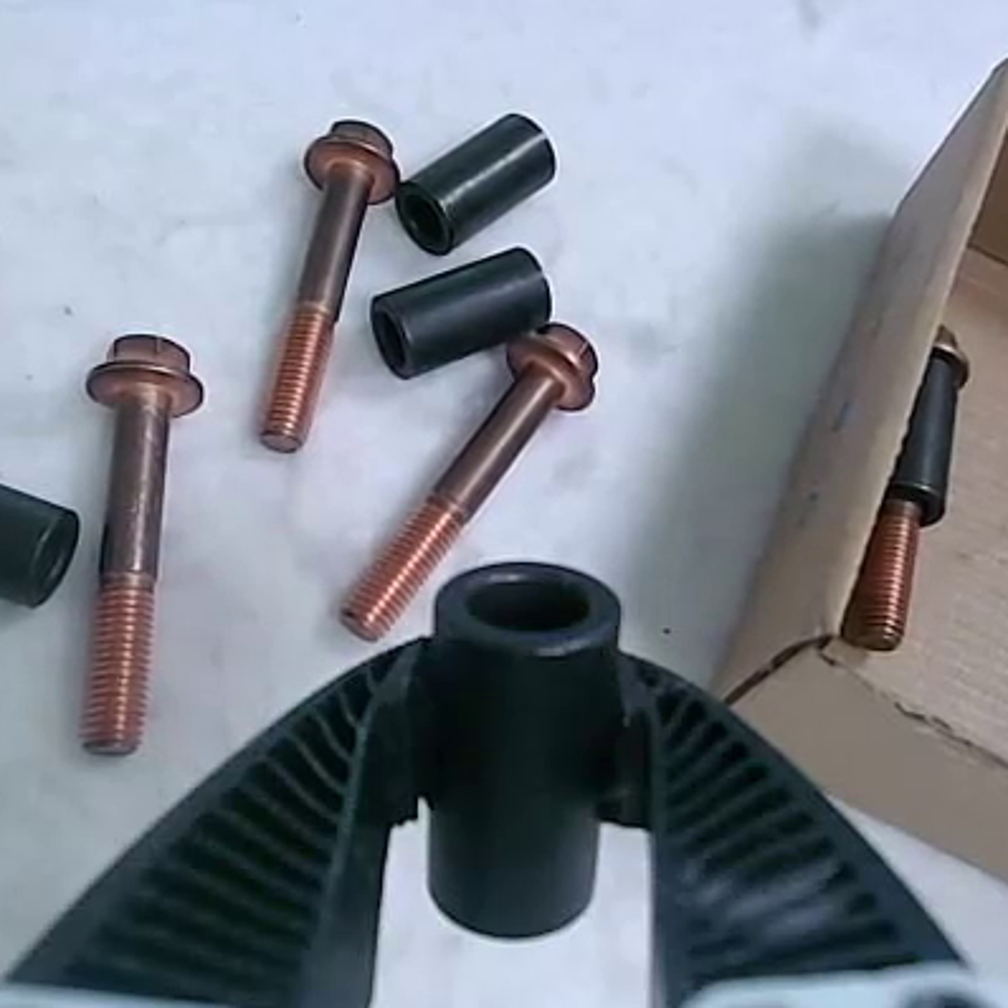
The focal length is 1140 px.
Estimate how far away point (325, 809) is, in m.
0.10
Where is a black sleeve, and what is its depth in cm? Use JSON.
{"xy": [522, 730], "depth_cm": 11.7}
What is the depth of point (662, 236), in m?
0.28
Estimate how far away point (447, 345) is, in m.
0.23
